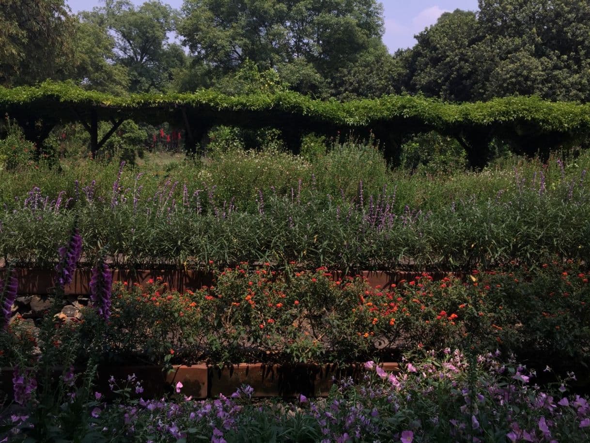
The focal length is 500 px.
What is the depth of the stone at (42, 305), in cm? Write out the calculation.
Endpoints: (29, 303), (52, 303)
True span ≈ 19.8 cm
Span in the image = 52 - 29 = 23 px
Distance from the camera = focal length × true span / span in the image = 500 × 19.8 / 23 = 430.4 cm
